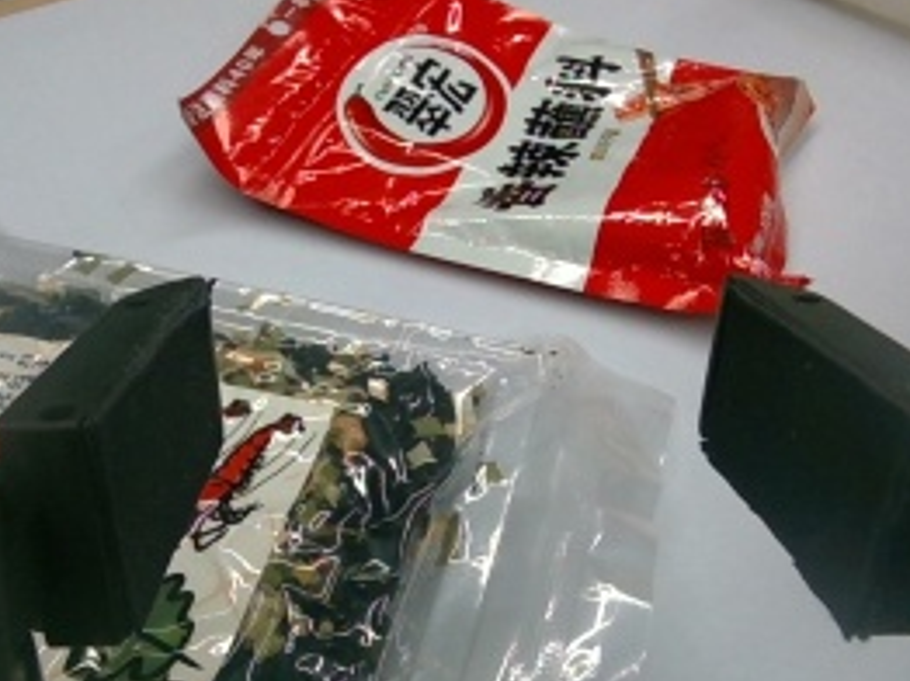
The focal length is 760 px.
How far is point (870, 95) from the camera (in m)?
0.321
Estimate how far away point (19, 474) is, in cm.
7.3
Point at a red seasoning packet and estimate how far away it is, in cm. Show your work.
Position in the image: (501, 144)
Opposite edges: (244, 47), (784, 229)
Apparent size = √((784 − 244)² + (229 − 47)²) = 570 px
Real size ≈ 20.7 cm
Depth = focal length × real size ÷ apparent size = 760 × 20.7 ÷ 570 = 27.6 cm
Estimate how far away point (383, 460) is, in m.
0.185
